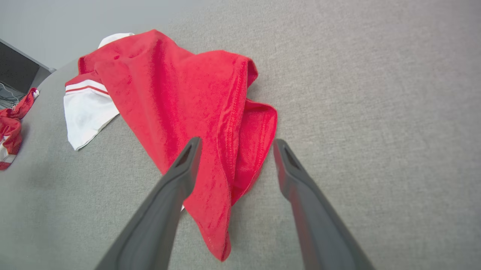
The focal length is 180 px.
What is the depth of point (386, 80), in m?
0.171
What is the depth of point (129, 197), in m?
0.222
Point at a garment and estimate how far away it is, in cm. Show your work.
Position in the image: (176, 89)
Opposite edges: (152, 159), (256, 69)
Size in pixels = sqrt((256 - 152)^2 + (159 - 69)^2) = 138 px
Real size: about 15.2 cm
Depth = focal length * real size / size in pixels = 180 * 15.2 / 138 = 19.8 cm
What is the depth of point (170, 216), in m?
0.066
